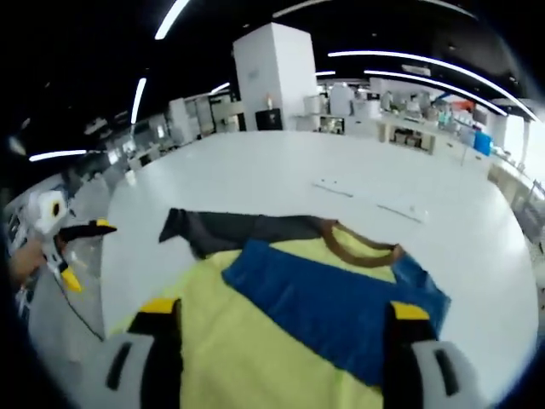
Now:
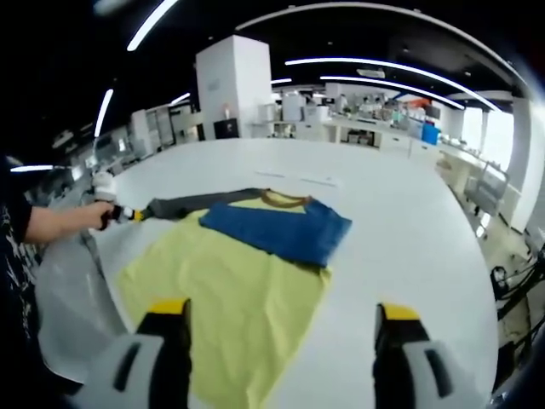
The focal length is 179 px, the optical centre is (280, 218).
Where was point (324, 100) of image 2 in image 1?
[369, 95]
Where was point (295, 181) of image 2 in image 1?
[368, 206]
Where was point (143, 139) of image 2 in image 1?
[181, 127]
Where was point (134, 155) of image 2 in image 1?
[173, 142]
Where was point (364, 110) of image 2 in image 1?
[411, 109]
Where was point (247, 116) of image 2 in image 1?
[291, 107]
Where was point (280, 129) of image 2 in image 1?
[326, 123]
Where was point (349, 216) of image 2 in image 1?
[446, 286]
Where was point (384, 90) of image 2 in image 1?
[429, 89]
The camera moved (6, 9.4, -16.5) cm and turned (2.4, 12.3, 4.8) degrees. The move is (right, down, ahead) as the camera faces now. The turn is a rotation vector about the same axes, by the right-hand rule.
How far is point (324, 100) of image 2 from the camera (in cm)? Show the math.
In image 1: (369, 95)
Lens distortion: too large to triangulate
Estimated depth ≈ 483.3 cm
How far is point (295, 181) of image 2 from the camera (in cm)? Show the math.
In image 1: (368, 206)
Lens distortion: too large to triangulate
Estimated depth ≈ 54.3 cm
